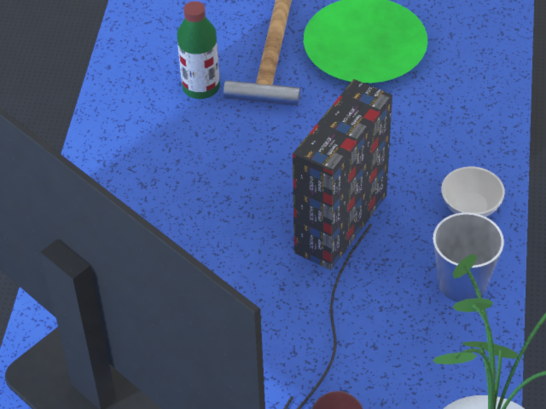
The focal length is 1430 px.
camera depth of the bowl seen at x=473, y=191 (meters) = 1.98
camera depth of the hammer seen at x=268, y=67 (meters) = 2.12
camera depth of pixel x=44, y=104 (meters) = 3.18
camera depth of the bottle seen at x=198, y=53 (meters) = 2.05
